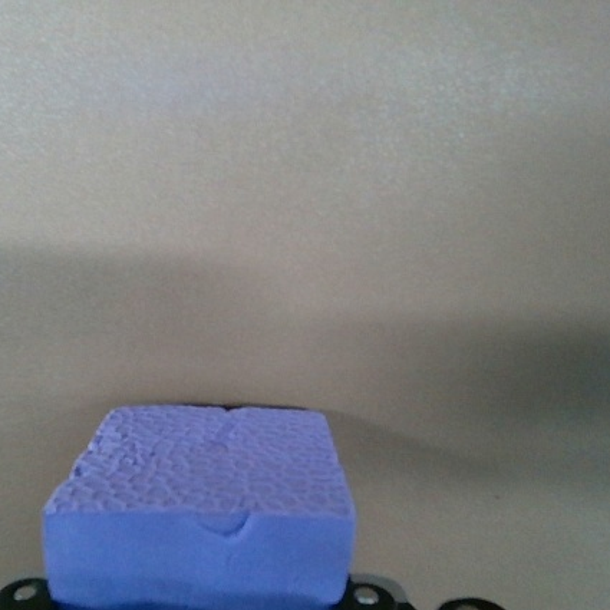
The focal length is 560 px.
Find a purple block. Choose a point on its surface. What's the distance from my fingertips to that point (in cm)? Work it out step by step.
Where the fingertips would meet: pixel (210, 560), depth ~ 16.4 cm
Purple block: pixel (210, 515), depth ~ 9.9 cm
Forward = object depth - fingertip depth = 9.9 - 16.4 = -6.5 cm
Right of the fingertips ~ 0.4 cm
Down from the fingertips ~ -3.3 cm
Distance = sqrt(forward**2 + right**2 + down**2) = sqrt((-6.5)**2 + 0.4**2 + (-3.3)**2) = 7.3 cm
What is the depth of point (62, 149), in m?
0.145
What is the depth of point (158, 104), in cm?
14.2
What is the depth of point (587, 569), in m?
0.171
